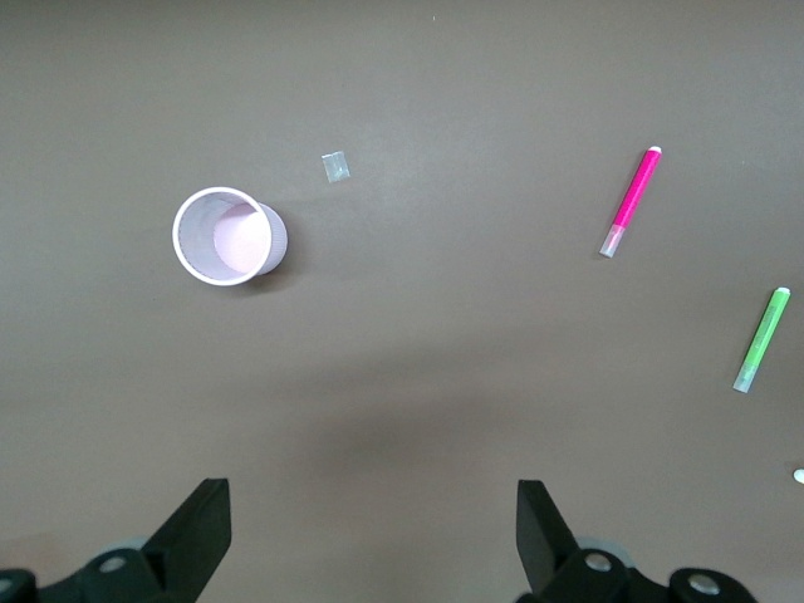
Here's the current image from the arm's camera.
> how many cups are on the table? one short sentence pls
There is one cup.
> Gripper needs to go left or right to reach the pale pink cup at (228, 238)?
left
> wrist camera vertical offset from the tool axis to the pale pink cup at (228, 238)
10.5 centimetres up
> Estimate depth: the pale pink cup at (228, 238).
52.6 centimetres
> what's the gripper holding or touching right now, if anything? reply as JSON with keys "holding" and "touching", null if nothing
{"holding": null, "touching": null}
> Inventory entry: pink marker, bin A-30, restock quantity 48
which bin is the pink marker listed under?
Bin A-30
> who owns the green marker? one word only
Unknown
